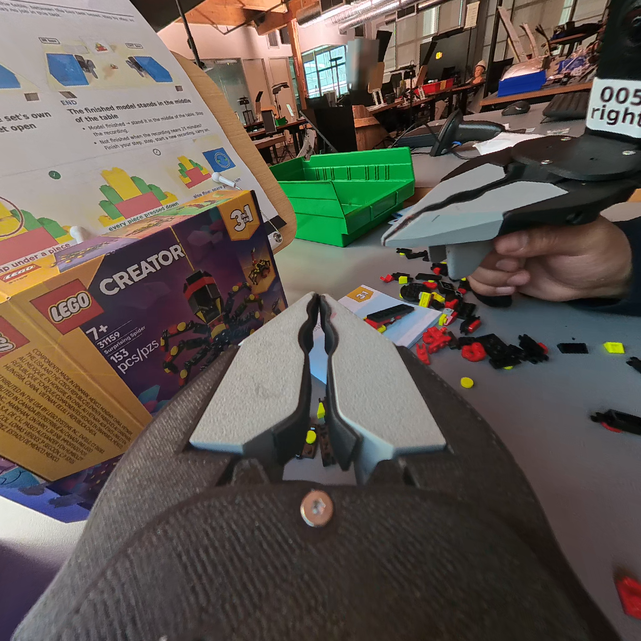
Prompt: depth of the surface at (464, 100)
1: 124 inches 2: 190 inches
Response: 2

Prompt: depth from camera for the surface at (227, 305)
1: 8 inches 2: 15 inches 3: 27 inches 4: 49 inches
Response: 1

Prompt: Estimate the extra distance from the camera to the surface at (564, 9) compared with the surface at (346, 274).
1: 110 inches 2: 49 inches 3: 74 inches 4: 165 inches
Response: 4

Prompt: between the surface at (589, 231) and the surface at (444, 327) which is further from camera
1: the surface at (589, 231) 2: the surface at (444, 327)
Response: 2

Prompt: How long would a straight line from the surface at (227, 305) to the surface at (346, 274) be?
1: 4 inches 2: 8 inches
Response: 2

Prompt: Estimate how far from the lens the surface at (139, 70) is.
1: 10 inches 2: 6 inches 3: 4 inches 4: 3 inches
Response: 1

